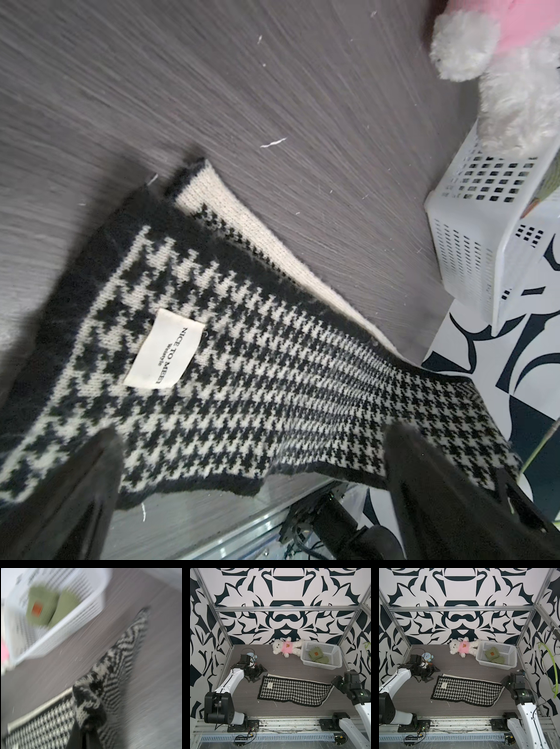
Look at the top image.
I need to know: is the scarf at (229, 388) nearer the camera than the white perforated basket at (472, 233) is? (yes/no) Yes.
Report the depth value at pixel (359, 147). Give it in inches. 11.2 inches.
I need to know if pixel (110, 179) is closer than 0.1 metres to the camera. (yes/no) No.
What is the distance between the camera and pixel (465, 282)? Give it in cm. 50.9 centimetres.
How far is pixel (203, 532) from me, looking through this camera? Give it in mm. 343 millimetres.
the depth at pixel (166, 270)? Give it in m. 0.175 metres.
